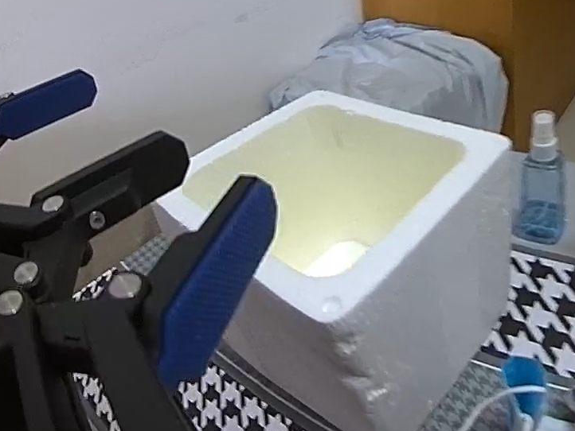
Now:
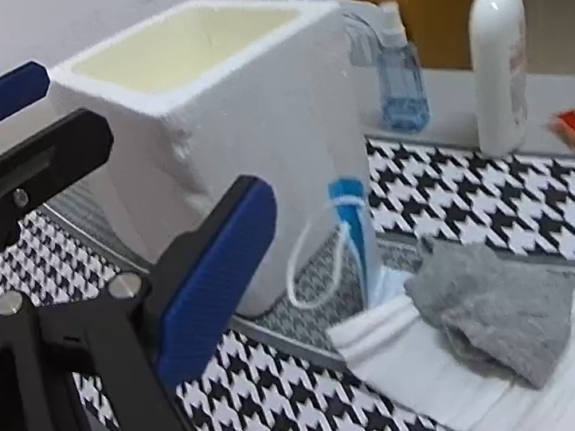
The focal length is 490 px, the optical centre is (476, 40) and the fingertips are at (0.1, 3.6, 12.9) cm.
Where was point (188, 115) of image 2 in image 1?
[359, 315]
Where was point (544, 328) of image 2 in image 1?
out of view
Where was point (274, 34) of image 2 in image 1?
[443, 189]
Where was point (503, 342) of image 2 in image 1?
out of view
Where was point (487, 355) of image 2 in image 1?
out of view
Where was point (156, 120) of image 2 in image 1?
[322, 324]
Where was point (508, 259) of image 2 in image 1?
out of view
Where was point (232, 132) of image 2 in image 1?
[399, 316]
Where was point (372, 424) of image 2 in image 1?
out of view
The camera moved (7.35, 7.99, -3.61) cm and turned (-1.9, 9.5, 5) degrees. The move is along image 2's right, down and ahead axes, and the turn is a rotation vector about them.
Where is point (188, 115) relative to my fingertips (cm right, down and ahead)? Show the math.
Match in image 1: (359, 315)
Lens distortion: too large to triangulate
Depth ≈ 21.0 cm
Right of the camera ≈ -14.2 cm
Down from the camera ≈ 3.7 cm
From the fingertips = (right, down, depth) − fingertips = (-14.2, 3.7, 21.0) − (0.1, 3.6, 12.9) = (-14.3, 0.1, 8.1) cm
Between the fingers? no
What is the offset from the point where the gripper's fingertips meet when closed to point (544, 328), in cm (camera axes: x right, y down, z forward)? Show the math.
Match in image 1: out of view, so can't triangulate
Depth ≈ 23.0 cm
Right of the camera ≈ 3.7 cm
Down from the camera ≈ 15.7 cm
From the fingertips = (right, down, depth) − fingertips = (3.7, 15.7, 23.0) − (0.1, 3.6, 12.9) = (3.6, 12.1, 10.1) cm
Between the fingers? no
